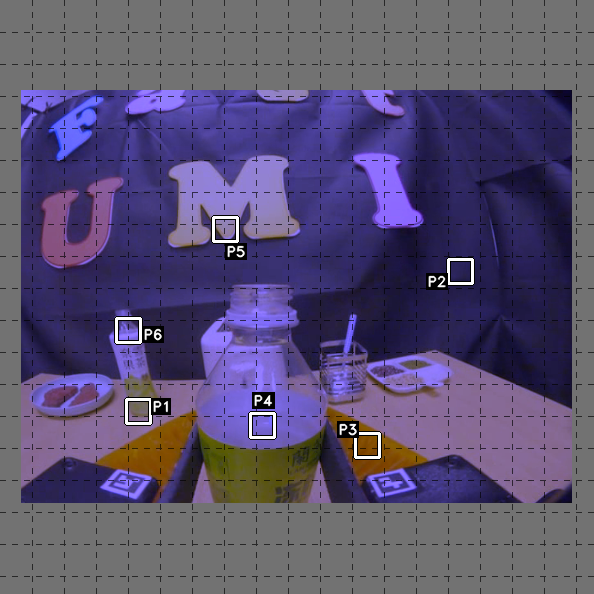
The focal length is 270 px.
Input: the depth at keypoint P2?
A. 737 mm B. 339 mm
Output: A
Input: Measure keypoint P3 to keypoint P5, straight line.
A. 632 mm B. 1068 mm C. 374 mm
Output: A
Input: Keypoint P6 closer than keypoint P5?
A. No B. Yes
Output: B
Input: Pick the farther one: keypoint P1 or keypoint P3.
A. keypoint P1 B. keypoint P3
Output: A
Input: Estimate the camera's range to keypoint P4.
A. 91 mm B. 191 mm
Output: A
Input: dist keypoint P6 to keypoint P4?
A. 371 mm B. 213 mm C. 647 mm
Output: A
